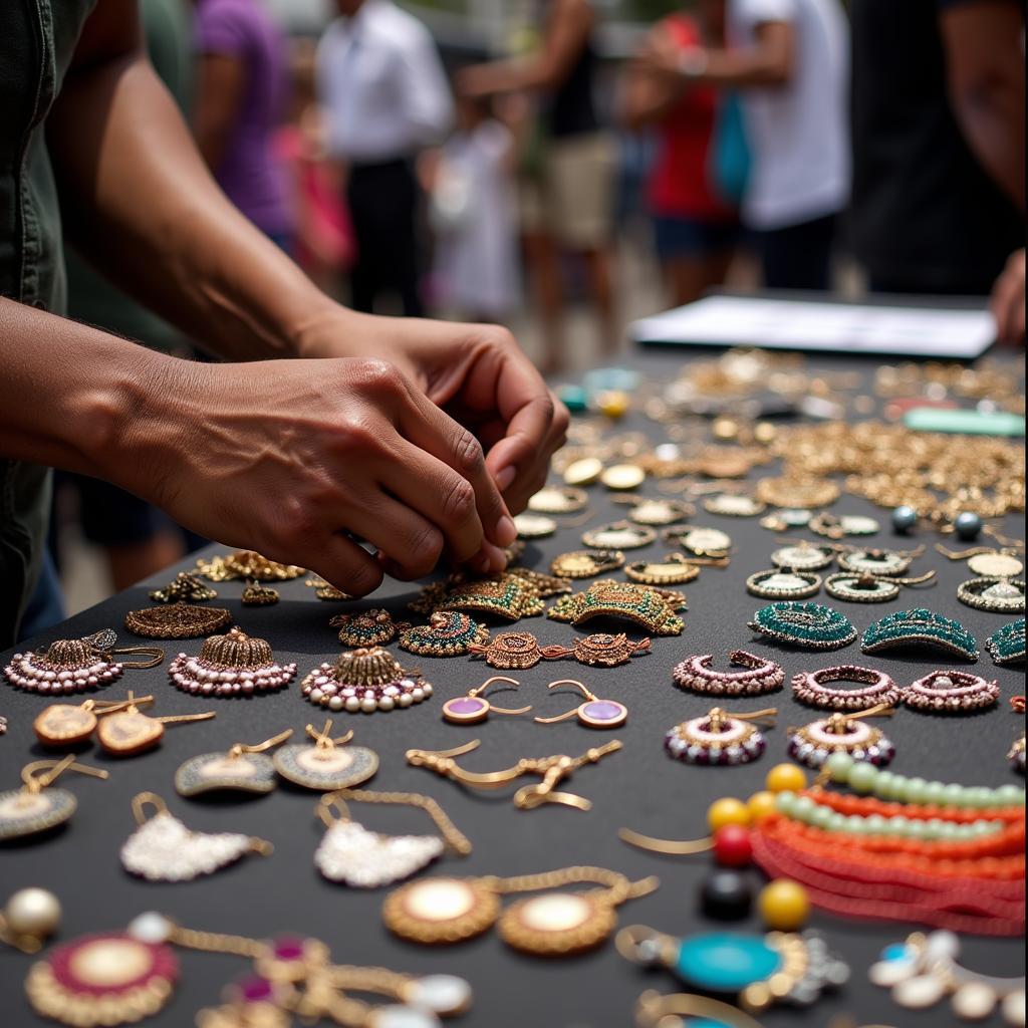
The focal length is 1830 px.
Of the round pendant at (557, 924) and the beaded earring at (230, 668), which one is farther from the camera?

the beaded earring

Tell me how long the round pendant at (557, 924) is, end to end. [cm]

2.7 cm

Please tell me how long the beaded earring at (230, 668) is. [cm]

3.8 cm

